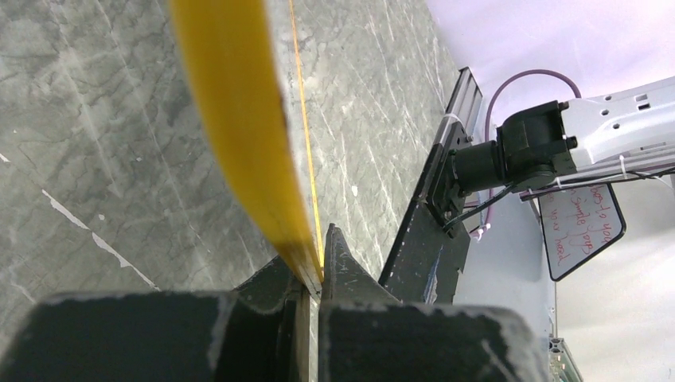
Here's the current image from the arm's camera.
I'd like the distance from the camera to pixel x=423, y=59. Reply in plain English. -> Looking through the camera, pixel x=423, y=59 is about 51.7 centimetres away.
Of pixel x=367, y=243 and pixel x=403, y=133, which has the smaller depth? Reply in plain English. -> Pixel x=367, y=243 and pixel x=403, y=133 differ in depth, and the closer of them is pixel x=367, y=243.
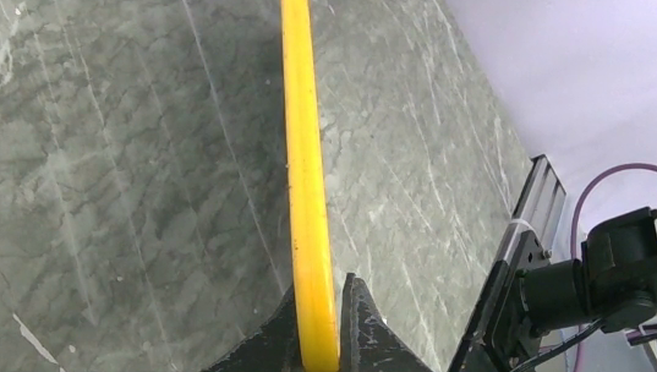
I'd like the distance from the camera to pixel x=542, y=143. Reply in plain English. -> Looking through the camera, pixel x=542, y=143 is about 72.8 centimetres away.
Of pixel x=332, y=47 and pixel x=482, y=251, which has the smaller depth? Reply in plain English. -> Pixel x=332, y=47 and pixel x=482, y=251 differ in depth, and the closer of them is pixel x=332, y=47.
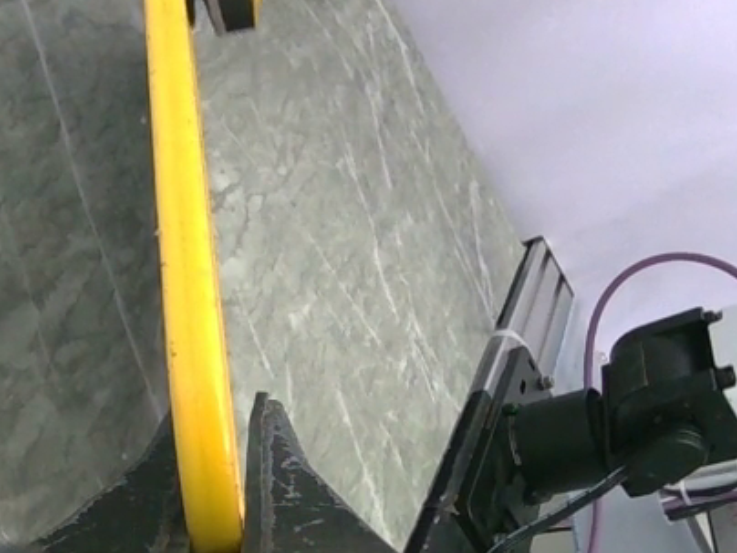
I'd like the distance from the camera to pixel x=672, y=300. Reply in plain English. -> Looking through the camera, pixel x=672, y=300 is about 77.8 centimetres away.
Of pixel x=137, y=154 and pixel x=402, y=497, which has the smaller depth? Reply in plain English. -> Pixel x=137, y=154 and pixel x=402, y=497 differ in depth, and the closer of them is pixel x=137, y=154.
